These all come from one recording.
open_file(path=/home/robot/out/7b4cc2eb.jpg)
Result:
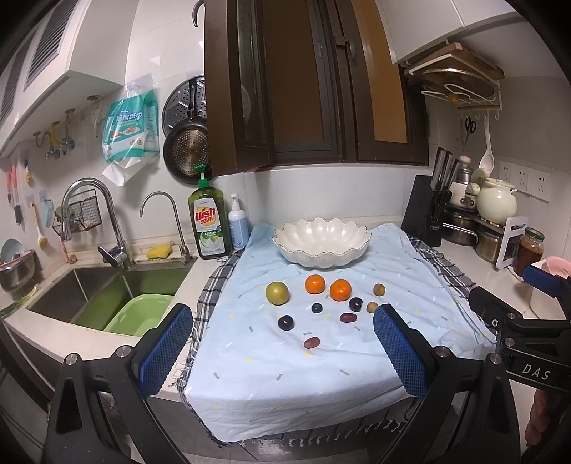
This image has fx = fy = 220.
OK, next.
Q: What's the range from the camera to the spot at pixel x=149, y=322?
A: 66.4cm from the camera.
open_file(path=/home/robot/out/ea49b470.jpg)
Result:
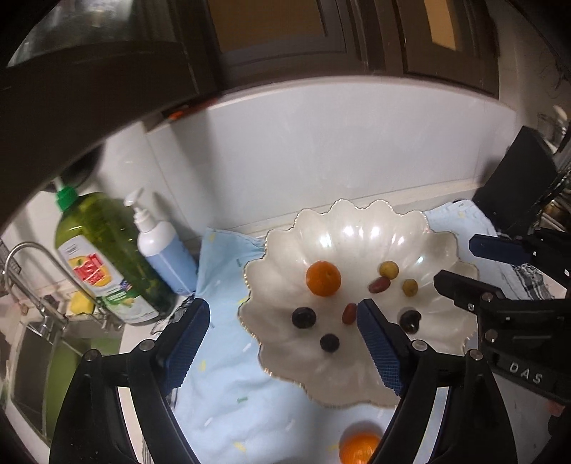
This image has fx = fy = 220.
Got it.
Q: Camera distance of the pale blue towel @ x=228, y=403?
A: Looks like 19.9cm.
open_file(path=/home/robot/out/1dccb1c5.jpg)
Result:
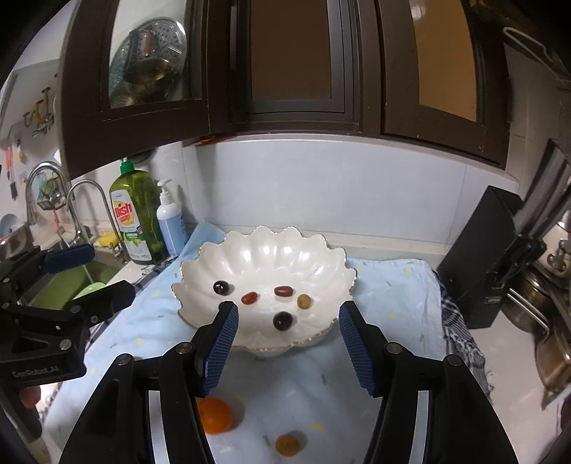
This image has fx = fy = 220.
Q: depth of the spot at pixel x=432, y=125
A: 33.8cm or so.
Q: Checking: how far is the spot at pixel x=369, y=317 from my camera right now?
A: The camera is 32.4cm from the spot at pixel x=369, y=317.
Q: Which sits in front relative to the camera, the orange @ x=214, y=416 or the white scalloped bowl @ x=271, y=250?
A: The orange, I think.
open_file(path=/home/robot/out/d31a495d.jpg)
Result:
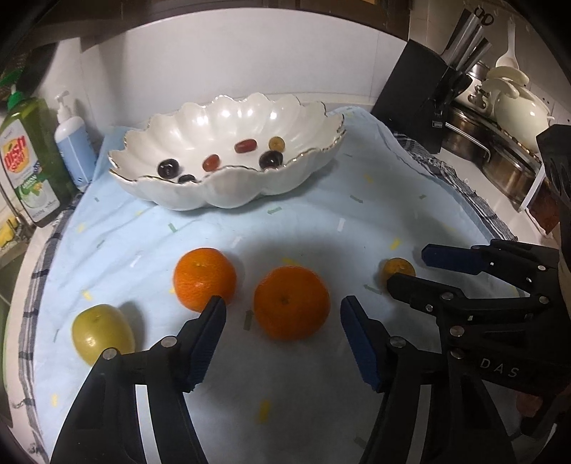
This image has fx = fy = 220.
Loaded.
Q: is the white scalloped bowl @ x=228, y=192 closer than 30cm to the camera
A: yes
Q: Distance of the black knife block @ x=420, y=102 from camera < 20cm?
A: no
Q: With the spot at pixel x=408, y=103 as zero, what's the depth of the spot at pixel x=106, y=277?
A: -16.1cm, approximately.
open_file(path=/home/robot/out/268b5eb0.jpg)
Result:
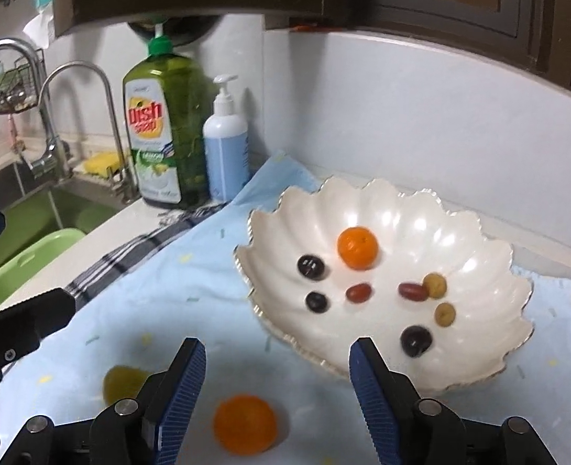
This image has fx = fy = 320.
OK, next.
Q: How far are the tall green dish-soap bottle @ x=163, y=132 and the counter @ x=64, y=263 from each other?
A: That's roughly 22.1cm.
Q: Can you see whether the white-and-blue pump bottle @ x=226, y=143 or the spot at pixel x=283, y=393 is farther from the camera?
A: Looks like the white-and-blue pump bottle @ x=226, y=143.
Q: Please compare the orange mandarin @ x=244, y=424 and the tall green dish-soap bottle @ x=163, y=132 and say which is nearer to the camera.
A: Should be the orange mandarin.
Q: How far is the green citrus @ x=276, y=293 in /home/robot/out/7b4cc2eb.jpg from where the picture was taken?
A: The green citrus @ x=276, y=293 in /home/robot/out/7b4cc2eb.jpg sits about 43.5cm away.
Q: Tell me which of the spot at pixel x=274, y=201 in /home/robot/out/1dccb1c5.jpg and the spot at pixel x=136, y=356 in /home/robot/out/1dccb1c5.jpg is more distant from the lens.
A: The spot at pixel x=274, y=201 in /home/robot/out/1dccb1c5.jpg is further.
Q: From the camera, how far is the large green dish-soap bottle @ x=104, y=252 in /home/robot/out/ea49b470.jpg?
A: Roughly 20.4cm from the viewpoint.
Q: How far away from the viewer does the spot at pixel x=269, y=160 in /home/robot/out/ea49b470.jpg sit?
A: The depth is 28.0cm.
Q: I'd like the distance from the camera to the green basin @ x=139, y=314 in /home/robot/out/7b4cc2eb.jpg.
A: 66.2cm from the camera.
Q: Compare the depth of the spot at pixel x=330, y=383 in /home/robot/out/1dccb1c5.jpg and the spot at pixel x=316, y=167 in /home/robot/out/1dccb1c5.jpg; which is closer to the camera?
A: The spot at pixel x=330, y=383 in /home/robot/out/1dccb1c5.jpg is nearer.
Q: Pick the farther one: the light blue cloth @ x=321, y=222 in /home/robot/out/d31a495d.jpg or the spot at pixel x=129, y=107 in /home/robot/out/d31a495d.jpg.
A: I'd go with the spot at pixel x=129, y=107 in /home/robot/out/d31a495d.jpg.
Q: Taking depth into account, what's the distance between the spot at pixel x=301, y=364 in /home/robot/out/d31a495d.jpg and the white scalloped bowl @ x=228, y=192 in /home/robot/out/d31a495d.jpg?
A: 13.1cm or so.
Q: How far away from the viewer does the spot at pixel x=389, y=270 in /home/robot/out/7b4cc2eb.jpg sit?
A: Close to 52.4cm.
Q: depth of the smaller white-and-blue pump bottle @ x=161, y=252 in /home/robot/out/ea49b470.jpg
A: Close to 26.1cm.
